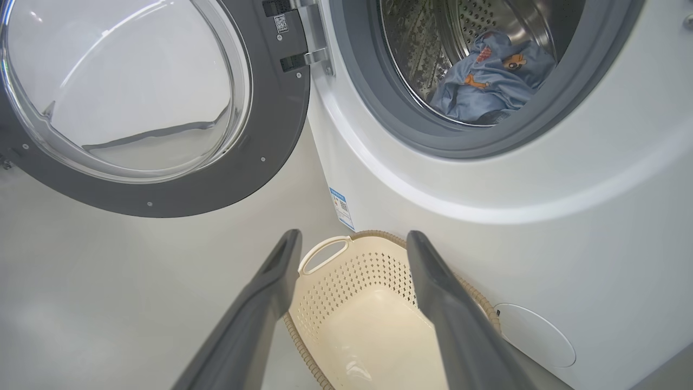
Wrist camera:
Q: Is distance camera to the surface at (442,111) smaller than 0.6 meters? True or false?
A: True.
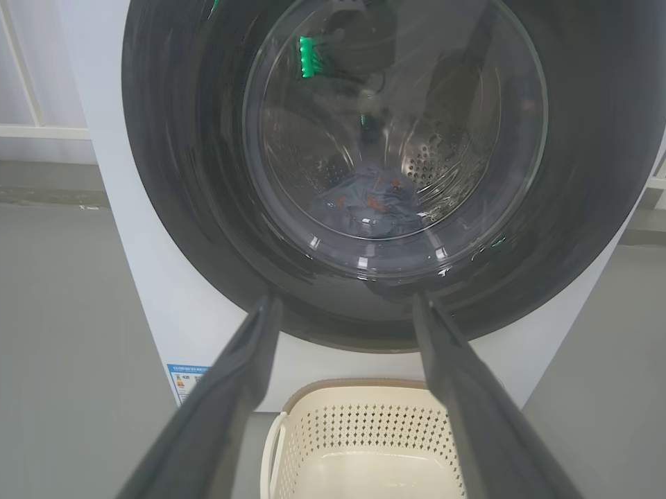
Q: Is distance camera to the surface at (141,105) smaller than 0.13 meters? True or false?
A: False.
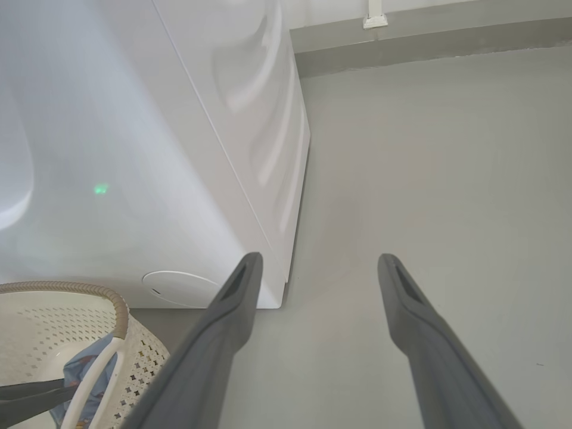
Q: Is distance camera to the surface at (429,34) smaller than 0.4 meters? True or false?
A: False.
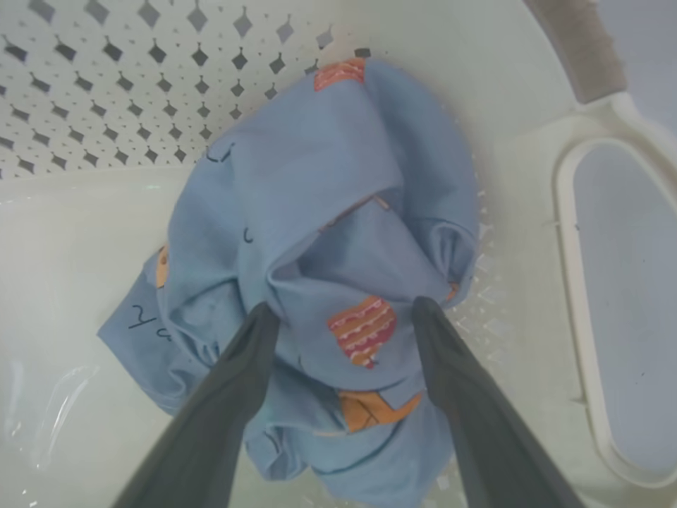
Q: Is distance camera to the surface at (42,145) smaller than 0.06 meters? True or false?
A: False.
